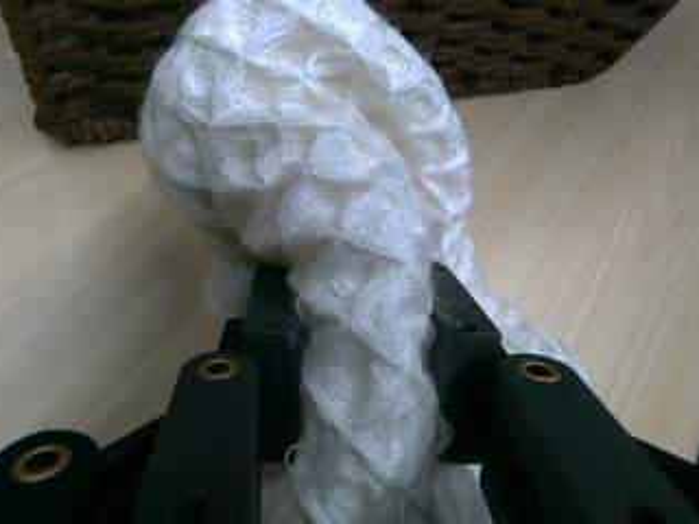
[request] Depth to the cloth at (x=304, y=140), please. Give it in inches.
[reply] 3.1 inches
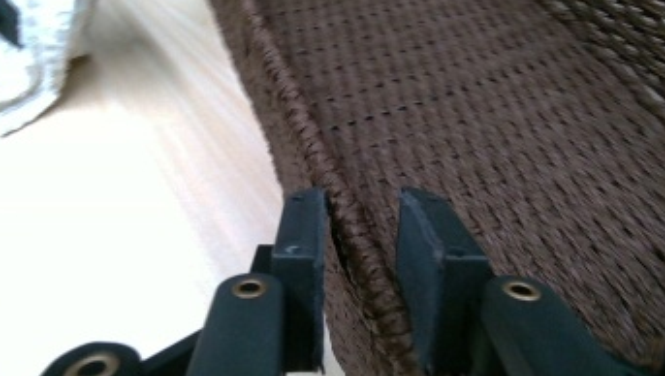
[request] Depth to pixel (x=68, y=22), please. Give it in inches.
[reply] 10.1 inches
